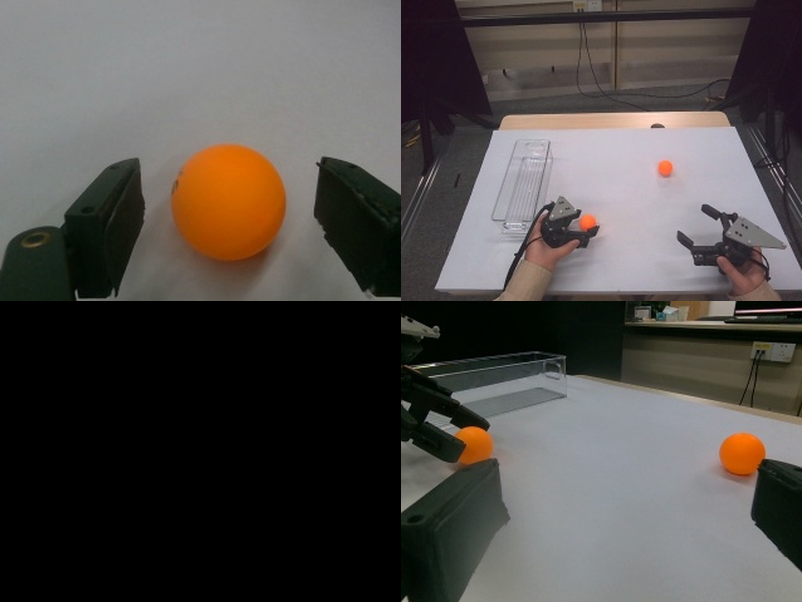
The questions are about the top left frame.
- Can I get the width of the orange ball at x=228, y=200?
- Approx. 1.5 inches
